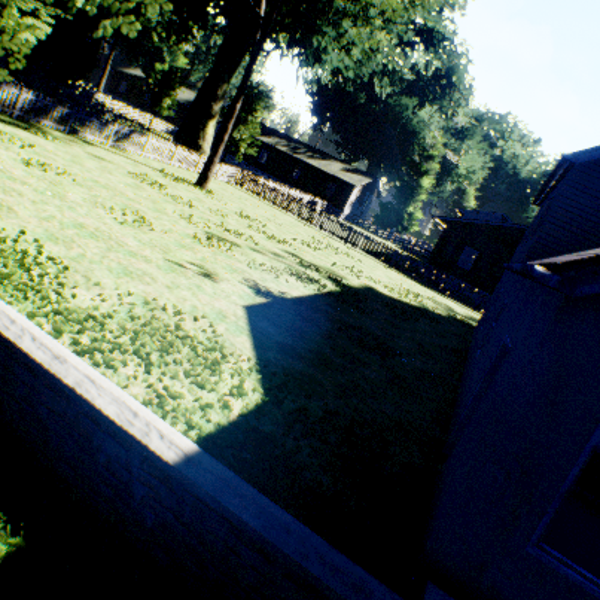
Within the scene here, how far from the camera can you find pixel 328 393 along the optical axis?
8.34 metres

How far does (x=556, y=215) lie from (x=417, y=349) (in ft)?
18.5

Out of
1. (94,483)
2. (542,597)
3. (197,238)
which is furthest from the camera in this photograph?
(197,238)

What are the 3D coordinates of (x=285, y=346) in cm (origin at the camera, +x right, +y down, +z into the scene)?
(-27, 85, 953)

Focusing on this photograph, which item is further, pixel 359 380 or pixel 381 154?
pixel 381 154

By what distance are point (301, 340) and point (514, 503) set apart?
590cm

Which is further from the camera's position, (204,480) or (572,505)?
(572,505)

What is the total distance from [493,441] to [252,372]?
398 cm

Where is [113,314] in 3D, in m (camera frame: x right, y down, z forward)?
(-2.81, 0.18, 7.55)

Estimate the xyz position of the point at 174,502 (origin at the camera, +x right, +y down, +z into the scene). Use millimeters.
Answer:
(-941, 1522, 3914)

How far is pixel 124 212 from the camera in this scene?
1345 cm

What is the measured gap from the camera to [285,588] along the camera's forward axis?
11.8ft

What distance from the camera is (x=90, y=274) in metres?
8.55

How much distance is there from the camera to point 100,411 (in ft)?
13.5

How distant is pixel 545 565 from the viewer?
4834 mm

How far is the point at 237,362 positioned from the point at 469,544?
4152mm

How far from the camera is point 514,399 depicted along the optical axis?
15.8 feet

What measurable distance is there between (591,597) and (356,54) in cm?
2722

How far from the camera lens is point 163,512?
13.0 feet

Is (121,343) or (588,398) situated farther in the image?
(121,343)

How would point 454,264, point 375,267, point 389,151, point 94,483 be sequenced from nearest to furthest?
point 94,483
point 375,267
point 454,264
point 389,151

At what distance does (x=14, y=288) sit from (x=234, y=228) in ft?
41.2

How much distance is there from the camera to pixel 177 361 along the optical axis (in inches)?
275
